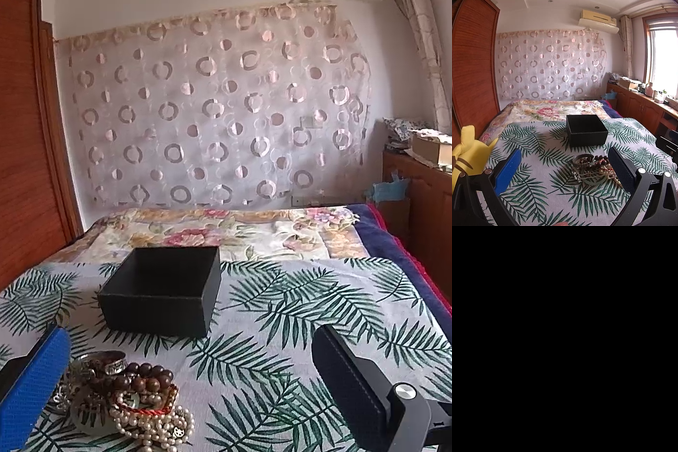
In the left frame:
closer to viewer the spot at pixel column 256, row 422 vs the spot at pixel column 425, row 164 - The spot at pixel column 256, row 422.
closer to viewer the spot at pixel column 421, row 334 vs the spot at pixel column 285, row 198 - The spot at pixel column 421, row 334.
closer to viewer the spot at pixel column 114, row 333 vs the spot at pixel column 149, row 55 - The spot at pixel column 114, row 333.
